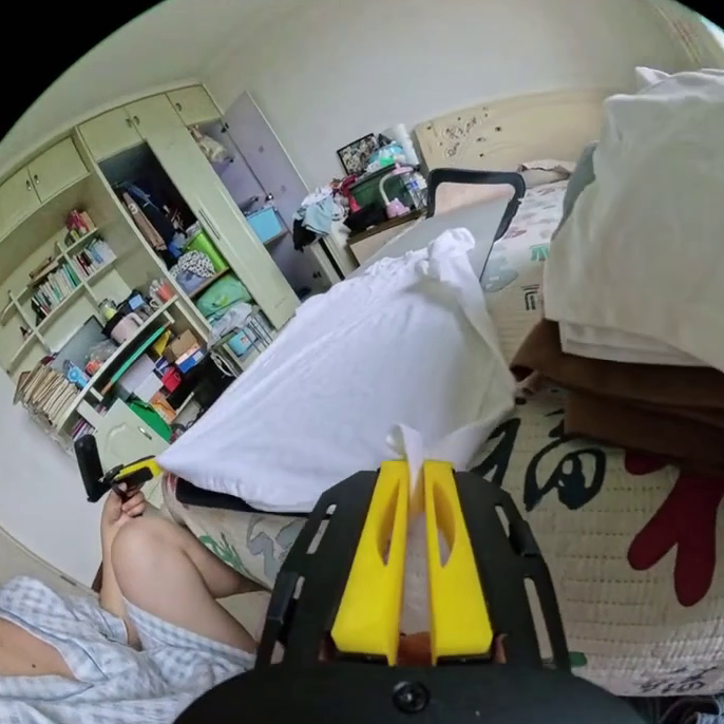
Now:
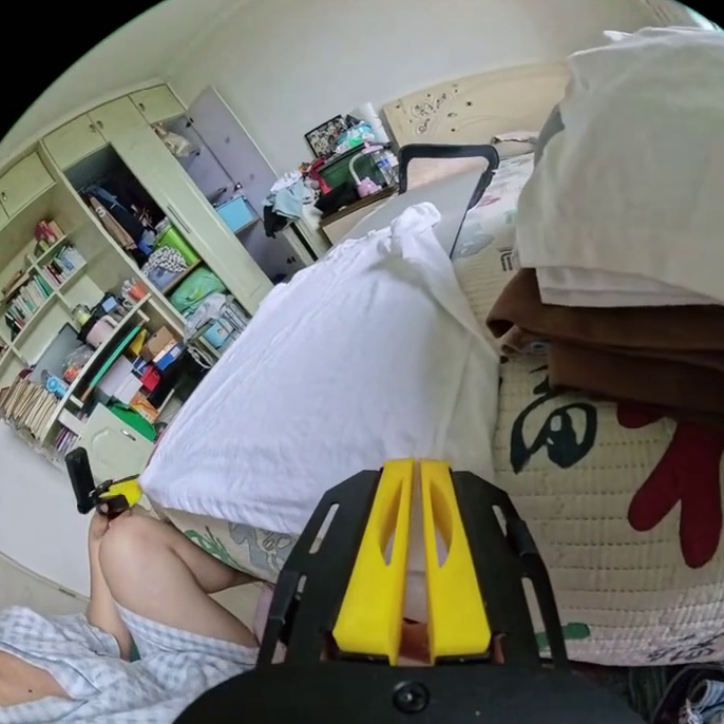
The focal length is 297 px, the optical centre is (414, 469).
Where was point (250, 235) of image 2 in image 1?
[279, 247]
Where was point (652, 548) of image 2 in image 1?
[648, 586]
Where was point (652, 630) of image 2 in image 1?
[645, 662]
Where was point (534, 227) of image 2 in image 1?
[561, 283]
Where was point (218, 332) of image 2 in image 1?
[242, 341]
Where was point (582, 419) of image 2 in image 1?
[591, 464]
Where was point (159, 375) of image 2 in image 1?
[180, 377]
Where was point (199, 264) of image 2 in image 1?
[227, 271]
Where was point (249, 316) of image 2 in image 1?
[275, 326]
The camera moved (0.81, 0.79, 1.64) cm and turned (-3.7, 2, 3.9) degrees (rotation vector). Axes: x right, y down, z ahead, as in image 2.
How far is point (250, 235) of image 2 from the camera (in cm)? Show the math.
In image 1: (279, 247)
Lens distortion: too large to triangulate
Estimated depth ≈ 210.3 cm
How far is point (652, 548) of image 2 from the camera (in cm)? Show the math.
In image 1: (648, 586)
Lens distortion: too large to triangulate
Estimated depth ≈ 12.7 cm
